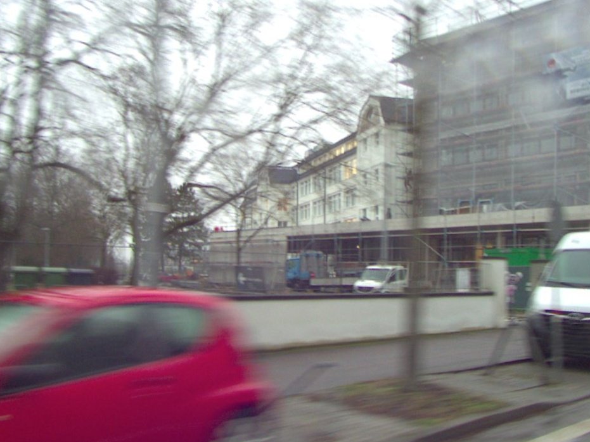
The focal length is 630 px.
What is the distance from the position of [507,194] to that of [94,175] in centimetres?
3570

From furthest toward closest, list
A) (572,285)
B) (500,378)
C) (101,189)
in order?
1. (101,189)
2. (572,285)
3. (500,378)

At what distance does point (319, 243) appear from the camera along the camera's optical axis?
2595 inches

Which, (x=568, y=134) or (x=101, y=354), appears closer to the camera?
(x=101, y=354)

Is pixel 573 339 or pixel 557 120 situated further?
pixel 557 120

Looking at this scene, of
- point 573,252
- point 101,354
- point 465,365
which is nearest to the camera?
point 101,354

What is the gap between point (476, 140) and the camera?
50.8 metres

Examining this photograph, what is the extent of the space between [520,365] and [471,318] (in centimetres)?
530

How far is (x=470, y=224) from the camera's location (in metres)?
52.4

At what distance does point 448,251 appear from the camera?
5382 centimetres

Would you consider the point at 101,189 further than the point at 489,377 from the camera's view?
Yes

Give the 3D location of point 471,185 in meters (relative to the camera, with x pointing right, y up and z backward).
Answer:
(14.65, 2.69, -54.83)

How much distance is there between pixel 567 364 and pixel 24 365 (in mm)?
9506

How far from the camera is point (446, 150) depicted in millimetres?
52489

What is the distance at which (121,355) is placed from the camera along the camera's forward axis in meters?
4.48

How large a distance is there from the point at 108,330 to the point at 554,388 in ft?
22.1

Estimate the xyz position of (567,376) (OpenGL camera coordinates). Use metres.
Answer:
(4.15, -2.31, -9.91)

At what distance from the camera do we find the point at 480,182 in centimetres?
5028

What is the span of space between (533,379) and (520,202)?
4034cm

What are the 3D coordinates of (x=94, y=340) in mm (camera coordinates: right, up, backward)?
(-1437, -823, -4338)

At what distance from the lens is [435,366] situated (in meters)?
10.1

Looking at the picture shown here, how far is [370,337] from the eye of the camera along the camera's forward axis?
43.8 ft

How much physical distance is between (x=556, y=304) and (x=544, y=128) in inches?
1631
